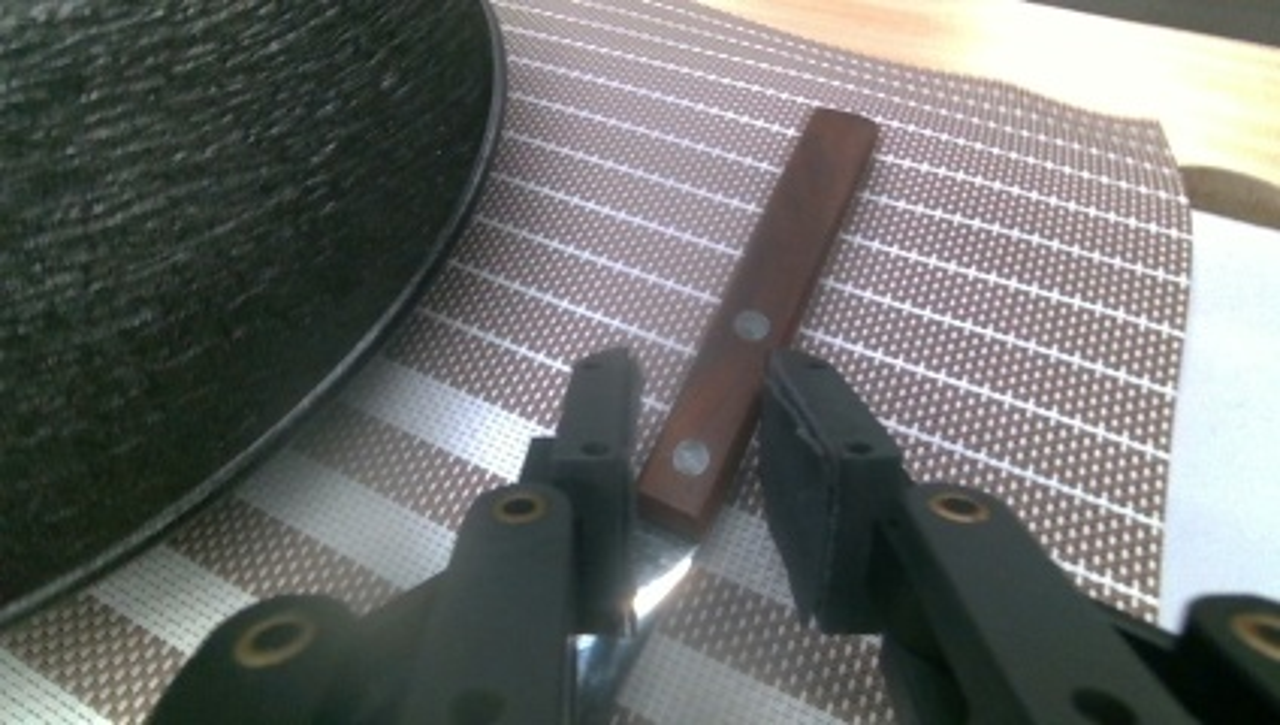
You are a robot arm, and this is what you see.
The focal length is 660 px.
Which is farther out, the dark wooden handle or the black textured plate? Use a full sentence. Of the dark wooden handle and the black textured plate, the one with the larger depth is the black textured plate.
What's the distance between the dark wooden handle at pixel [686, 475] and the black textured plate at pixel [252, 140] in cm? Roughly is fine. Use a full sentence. The distance from the dark wooden handle at pixel [686, 475] to the black textured plate at pixel [252, 140] is 13 cm.
